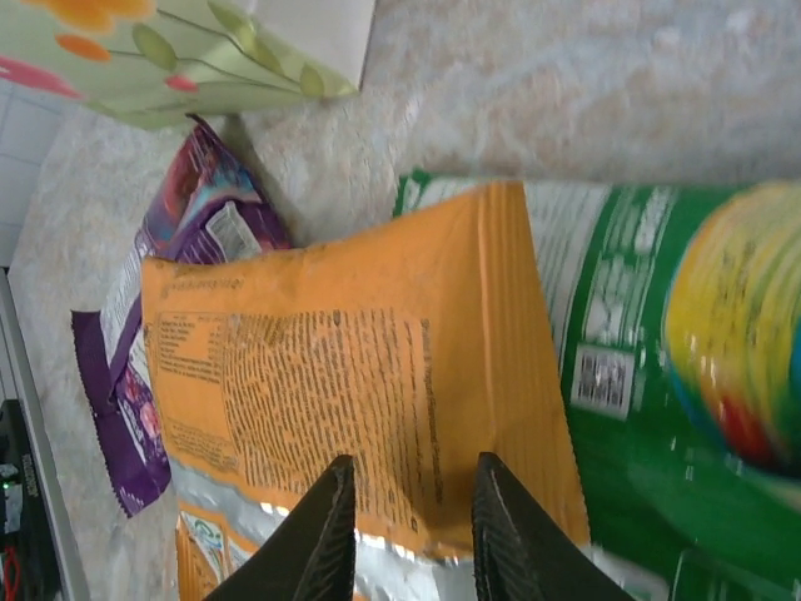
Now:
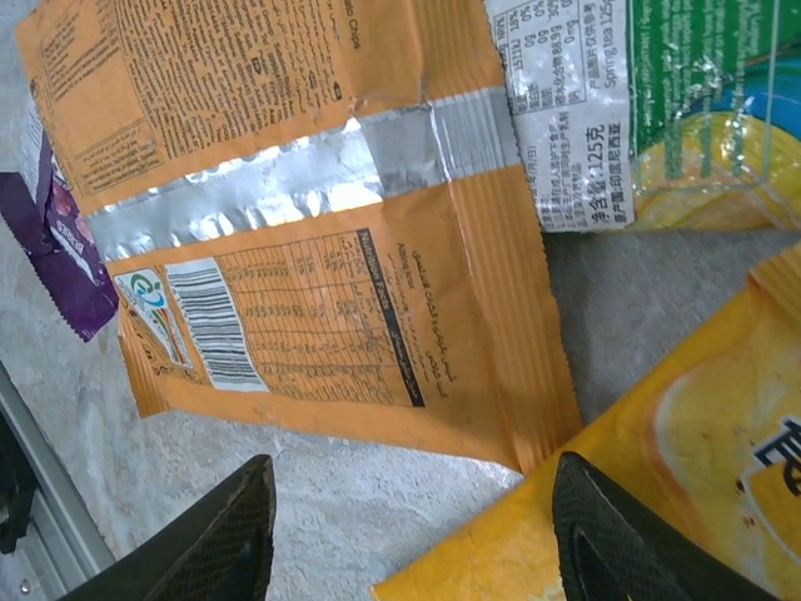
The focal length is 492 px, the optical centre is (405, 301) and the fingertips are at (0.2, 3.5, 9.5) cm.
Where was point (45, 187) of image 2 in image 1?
[120, 364]
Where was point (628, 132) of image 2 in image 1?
out of view
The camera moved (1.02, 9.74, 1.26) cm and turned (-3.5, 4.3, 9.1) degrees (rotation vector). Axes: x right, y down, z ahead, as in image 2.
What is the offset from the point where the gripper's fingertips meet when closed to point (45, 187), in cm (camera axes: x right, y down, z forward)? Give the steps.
Same point in image 1: (120, 364)
Lens distortion: small
Without the rotation = (120, 364) rotated by (3.5, -4.3, -9.1) degrees = (83, 385)
Shift in y = 385 - 187 = 198 px
Pixels from centre = 385 - 301 = 84 px
Depth = (focal length · move down - pixels from centre · move ahead) / shift = (492 · 9.74 - 84 · 1.26) / 198 = (4792.08 - 105.84) / 198 = 4686.24 / 198 = 23.7 cm
Right of the camera ≈ -17.6 cm
Down from the camera ≈ -5.6 cm
From the fingertips = (right, down, depth) - fingertips = (-17.6, -5.6, 23.7) - (0.2, 3.5, 9.5) = (-17.8, -9.1, 14.2) cm
Is that point where the fingertips would close? no
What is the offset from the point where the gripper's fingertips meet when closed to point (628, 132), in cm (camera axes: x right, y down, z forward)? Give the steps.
Same point in image 1: out of view, so can't triangulate
Depth ≈ 8.9 cm
Right of the camera = (x - centre x) · depth / focal length = (628 - 405) · 8.9 / 492 = 4.0 cm
Down from the camera = (y - centre y) · depth / focal length = (132 - 301) · 8.9 / 492 = -3.1 cm
From the fingertips = (right, down, depth) - fingertips = (4.0, -3.1, 8.9) - (0.2, 3.5, 9.5) = (3.8, -6.6, -0.6) cm
Is that point where the fingertips would close? no
